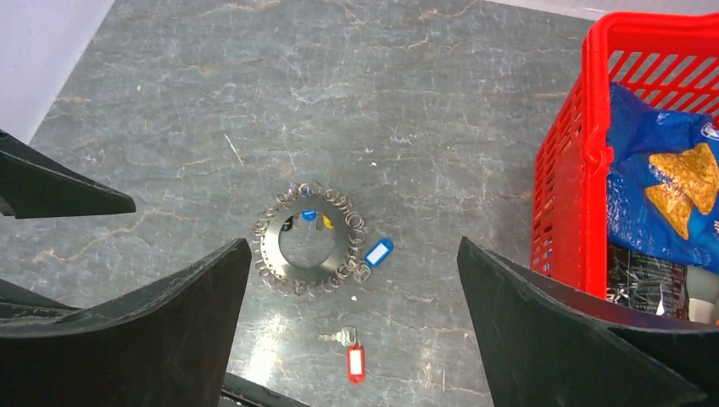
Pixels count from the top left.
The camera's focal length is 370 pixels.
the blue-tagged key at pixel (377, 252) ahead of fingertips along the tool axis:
0.199 meters
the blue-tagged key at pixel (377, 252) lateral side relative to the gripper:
right
